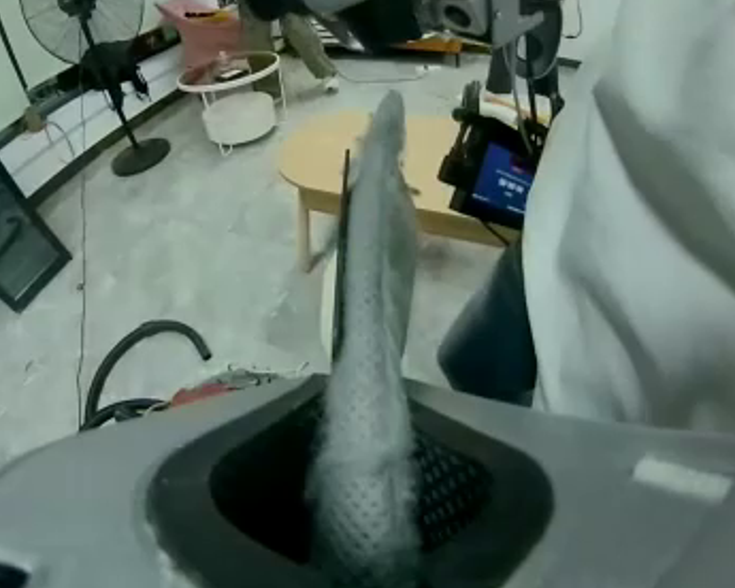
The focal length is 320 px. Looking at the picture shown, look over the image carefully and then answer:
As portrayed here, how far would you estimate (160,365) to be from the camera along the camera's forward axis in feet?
3.301

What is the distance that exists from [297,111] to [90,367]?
194.6 centimetres

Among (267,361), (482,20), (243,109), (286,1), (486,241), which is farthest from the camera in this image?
(243,109)

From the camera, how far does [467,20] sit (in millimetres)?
139

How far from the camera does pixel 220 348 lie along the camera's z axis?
1.057 meters

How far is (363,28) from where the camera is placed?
0.447 ft

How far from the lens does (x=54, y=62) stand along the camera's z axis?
49.46 inches

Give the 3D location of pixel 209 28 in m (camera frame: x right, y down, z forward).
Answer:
(-1.170, -1.926, 1.684)

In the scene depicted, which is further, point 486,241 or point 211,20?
point 211,20

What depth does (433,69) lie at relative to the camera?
7.791 feet

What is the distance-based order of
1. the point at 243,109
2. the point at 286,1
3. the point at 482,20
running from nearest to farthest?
1. the point at 286,1
2. the point at 482,20
3. the point at 243,109

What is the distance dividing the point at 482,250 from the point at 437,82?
5.847 ft

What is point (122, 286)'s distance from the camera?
1.171 meters

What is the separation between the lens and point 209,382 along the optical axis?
2.075 ft

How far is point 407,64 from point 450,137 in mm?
2136

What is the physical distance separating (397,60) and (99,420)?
326.6 centimetres

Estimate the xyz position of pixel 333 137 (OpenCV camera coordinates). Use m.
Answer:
(-0.107, -0.506, 0.953)

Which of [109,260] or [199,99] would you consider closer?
[109,260]

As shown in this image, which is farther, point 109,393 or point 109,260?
point 109,260

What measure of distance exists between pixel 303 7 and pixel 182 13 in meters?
2.923

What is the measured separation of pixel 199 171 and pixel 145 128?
0.997 m

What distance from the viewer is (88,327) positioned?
1.056m

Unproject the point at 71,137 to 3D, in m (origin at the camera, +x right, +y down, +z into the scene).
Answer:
(-2.034, -0.964, 1.493)
